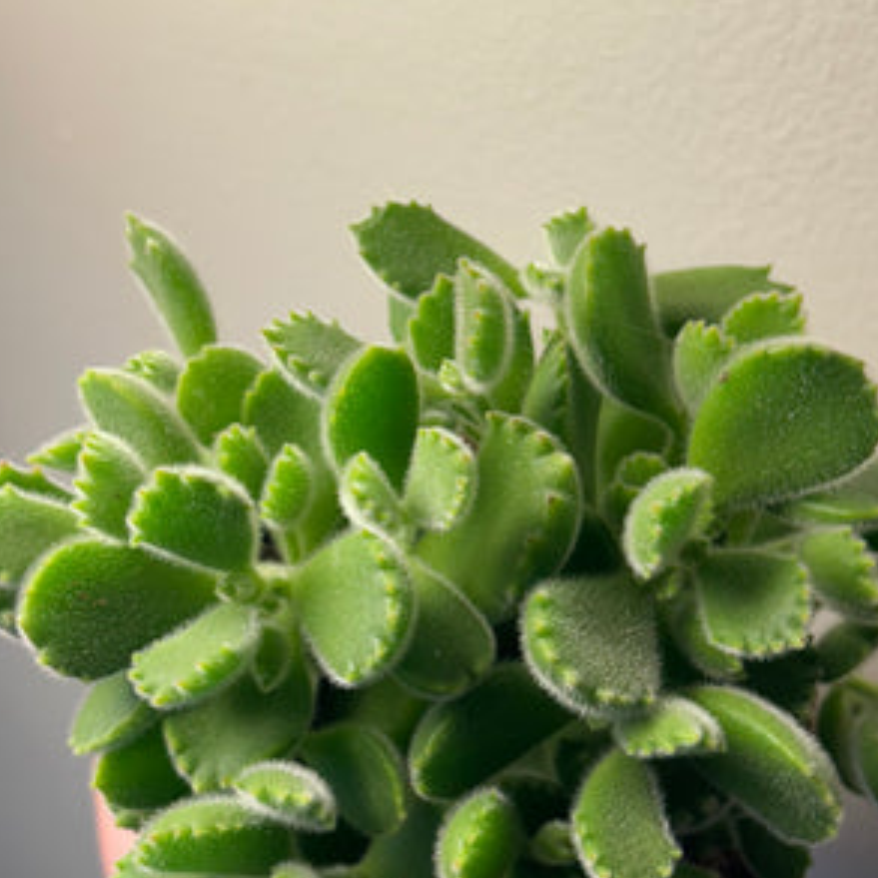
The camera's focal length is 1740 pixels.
What distance separates the fuzzy green leaf seen at x=510, y=516 from the cotyledon tomentosa plant seen at x=477, y=690? In millimetres, please. Just the number. 27
